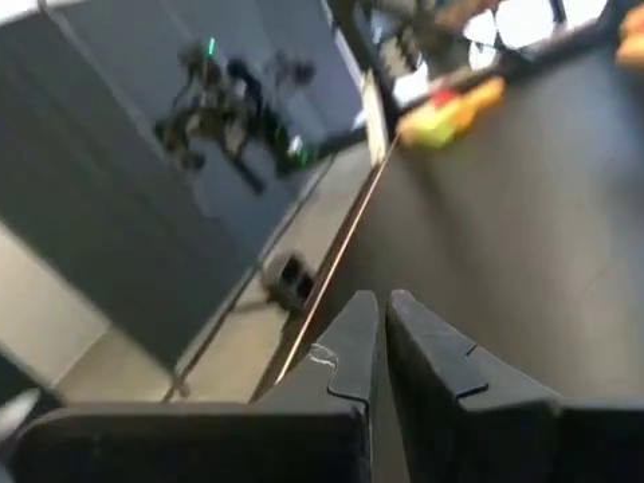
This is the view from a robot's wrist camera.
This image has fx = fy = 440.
the spot at pixel <586, 338> z distance from camera (cm):
24.0
distance camera to the spot at pixel <325, 309> (cm):
40.3
nearest to cam (the spot at pixel <578, 289>|the spot at pixel <486, 152>):
spot at pixel <578, 289>
depth at the spot at pixel <530, 63> (cm):
62.1
distance camera to the spot at pixel <617, 30> (cm):
54.6
the spot at pixel <591, 97> distance from viewpoint (cm):
45.4
the spot at pixel <591, 97> to the spot at pixel <530, 63> straight line (cm):
19.7
